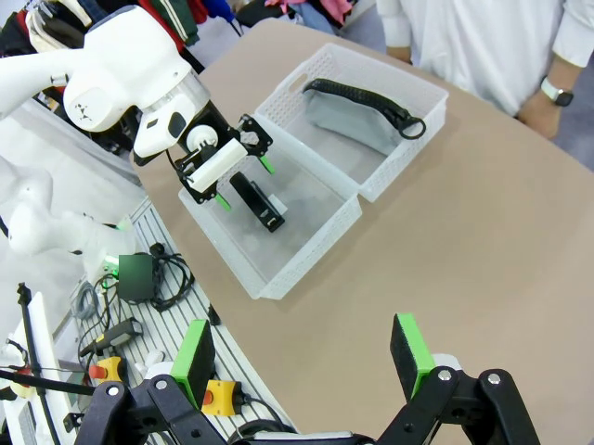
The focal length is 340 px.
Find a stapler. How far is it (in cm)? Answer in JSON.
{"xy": [256, 202], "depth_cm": 56.8}
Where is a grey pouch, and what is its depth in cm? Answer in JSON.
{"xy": [357, 124], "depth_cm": 54.9}
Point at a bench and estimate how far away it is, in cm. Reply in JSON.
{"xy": [484, 240], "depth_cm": 42.8}
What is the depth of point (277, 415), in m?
0.589
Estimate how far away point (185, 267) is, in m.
0.815
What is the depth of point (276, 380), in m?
0.480
